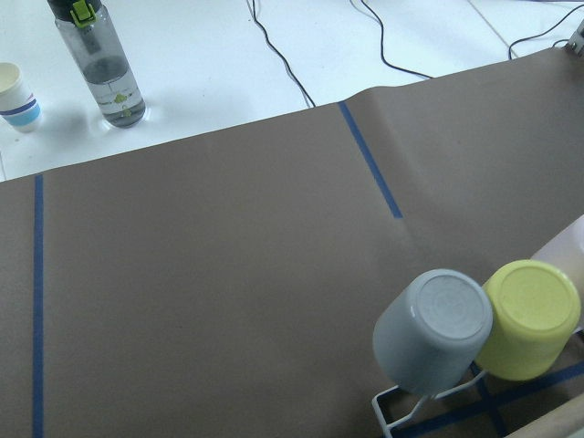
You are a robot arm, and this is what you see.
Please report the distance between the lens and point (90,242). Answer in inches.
It's 19.0 inches away.

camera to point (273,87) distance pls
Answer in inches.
It's roughly 29.7 inches from the lens.

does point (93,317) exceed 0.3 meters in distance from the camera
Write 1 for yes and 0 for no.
1

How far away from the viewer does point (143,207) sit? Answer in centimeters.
It's about 50.5 centimeters away.

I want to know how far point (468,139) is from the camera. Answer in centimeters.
Somewhere near 55.4 centimeters.

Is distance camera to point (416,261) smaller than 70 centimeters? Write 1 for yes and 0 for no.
1

